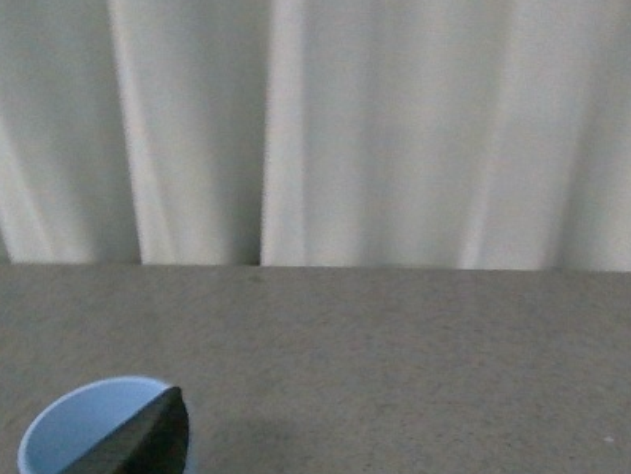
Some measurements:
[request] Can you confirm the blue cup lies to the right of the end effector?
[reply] nope
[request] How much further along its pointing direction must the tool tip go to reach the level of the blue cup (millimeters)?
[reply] 185
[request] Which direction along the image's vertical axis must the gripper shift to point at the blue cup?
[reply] down
